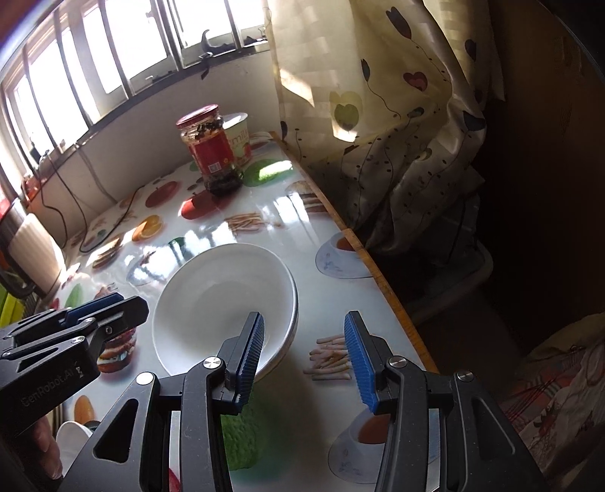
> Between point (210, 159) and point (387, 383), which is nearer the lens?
Point (387, 383).
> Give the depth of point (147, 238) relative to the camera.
Approx. 0.317 m.
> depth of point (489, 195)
Approx. 0.509 m.
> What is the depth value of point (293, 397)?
Approx. 0.151 m.
